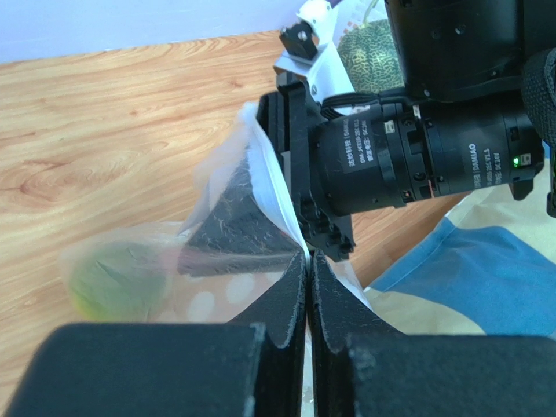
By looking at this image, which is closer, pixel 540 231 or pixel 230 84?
pixel 540 231

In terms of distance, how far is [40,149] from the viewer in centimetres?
40.6

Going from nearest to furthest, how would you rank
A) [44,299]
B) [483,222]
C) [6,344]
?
1. [6,344]
2. [44,299]
3. [483,222]

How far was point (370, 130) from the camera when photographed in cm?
18.8

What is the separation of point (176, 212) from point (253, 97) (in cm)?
21.4

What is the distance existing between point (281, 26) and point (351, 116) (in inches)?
19.71

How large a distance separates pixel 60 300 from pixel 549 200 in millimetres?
379

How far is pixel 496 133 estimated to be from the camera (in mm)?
163

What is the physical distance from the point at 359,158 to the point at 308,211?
0.038 m

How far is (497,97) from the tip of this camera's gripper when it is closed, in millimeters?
112

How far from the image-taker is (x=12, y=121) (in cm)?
40.9

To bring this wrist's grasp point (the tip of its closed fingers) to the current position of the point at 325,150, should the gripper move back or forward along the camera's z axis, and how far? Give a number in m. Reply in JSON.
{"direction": "forward", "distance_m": 0.046}

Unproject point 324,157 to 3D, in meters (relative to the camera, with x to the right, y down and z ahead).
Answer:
(0.024, -0.027, 0.194)

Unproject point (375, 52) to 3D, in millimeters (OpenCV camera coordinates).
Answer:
(134, -216, 510)

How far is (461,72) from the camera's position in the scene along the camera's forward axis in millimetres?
145

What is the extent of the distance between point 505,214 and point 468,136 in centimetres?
33.7

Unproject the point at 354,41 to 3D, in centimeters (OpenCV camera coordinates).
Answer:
(10.8, -23.5, 52.2)

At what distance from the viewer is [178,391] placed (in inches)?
1.22

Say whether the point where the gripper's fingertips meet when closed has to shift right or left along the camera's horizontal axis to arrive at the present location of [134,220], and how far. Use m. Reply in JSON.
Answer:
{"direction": "left", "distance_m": 0.161}

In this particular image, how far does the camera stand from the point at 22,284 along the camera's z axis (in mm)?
347

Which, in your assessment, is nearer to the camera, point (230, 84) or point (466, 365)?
point (466, 365)

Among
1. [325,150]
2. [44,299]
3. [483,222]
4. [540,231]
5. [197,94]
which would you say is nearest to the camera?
[325,150]

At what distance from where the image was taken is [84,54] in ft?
1.563

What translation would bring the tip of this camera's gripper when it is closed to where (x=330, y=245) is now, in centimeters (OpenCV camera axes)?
(1.7, 0.0, 6.2)

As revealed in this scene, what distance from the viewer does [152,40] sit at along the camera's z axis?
1.692 ft

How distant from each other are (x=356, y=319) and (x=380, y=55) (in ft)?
1.653

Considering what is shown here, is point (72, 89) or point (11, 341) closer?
point (11, 341)
